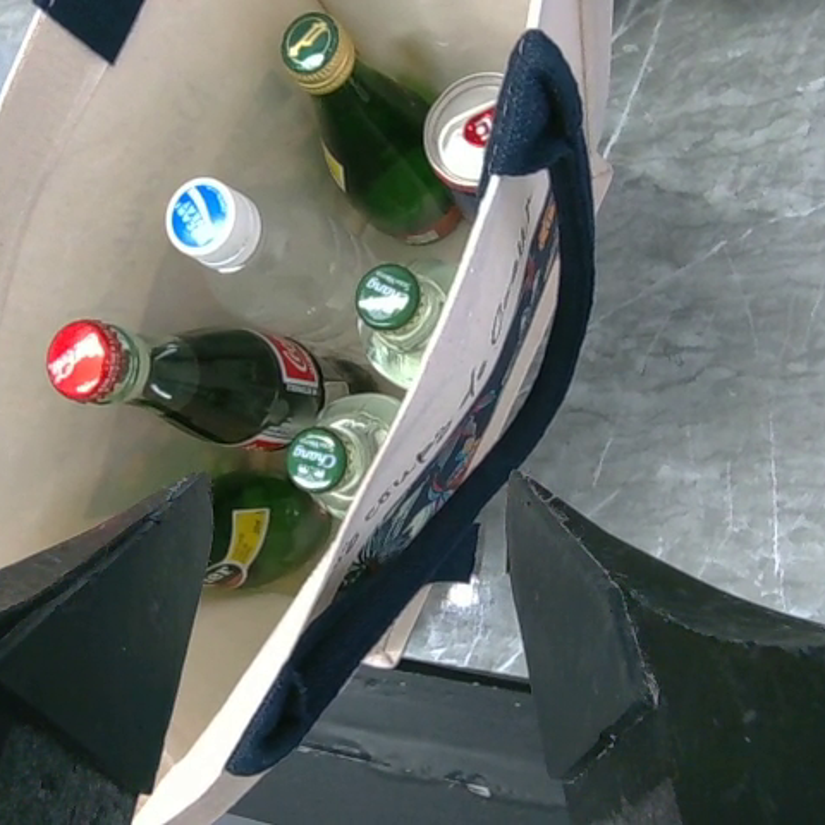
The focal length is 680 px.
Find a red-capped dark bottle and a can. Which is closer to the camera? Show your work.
Red-capped dark bottle: at (203, 382), depth ≈ 26.9 cm
Can: at (466, 124), depth ≈ 30.1 cm
Depths: 26.9 < 30.1
Answer: red-capped dark bottle
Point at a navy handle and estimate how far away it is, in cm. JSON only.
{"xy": [571, 315], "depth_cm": 26.1}
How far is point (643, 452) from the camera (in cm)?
39.4
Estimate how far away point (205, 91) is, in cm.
28.2
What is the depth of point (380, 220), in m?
0.388
